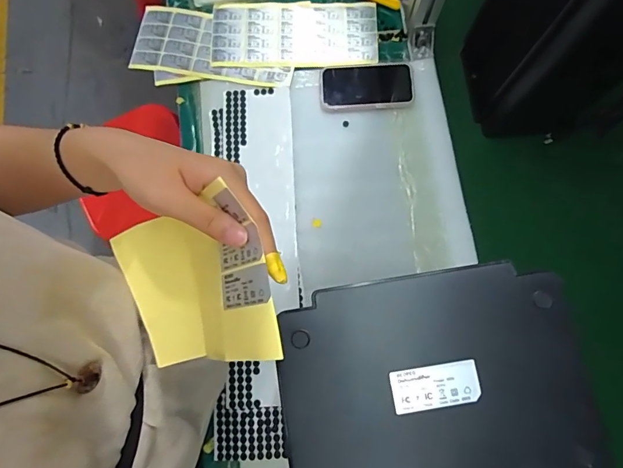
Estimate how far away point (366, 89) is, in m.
0.673
